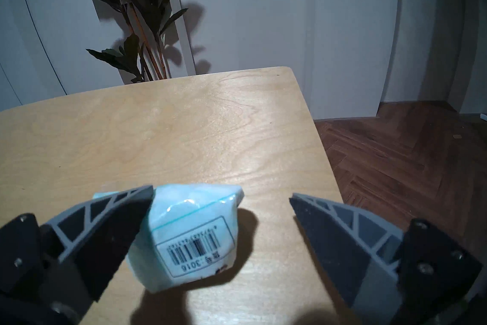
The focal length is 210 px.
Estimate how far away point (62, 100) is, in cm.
40.6
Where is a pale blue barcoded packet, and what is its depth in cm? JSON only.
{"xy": [191, 232], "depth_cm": 9.6}
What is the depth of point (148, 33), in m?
1.188
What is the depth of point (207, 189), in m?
0.111
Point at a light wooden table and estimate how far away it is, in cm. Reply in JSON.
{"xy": [159, 125], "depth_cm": 25.6}
